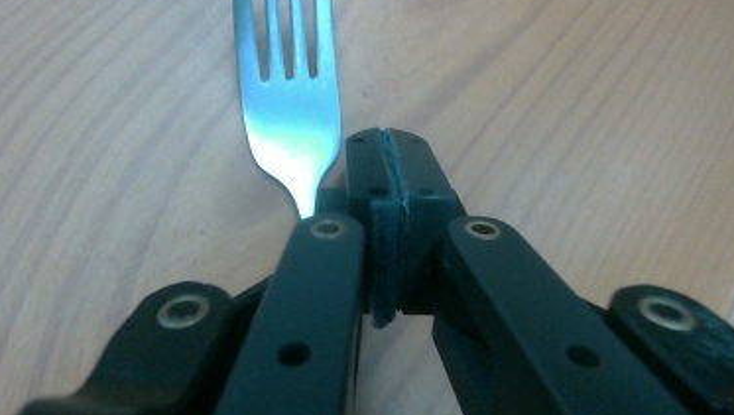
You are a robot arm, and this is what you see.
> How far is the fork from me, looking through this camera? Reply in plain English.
105 mm.
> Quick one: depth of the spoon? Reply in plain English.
I don't see a spoon.
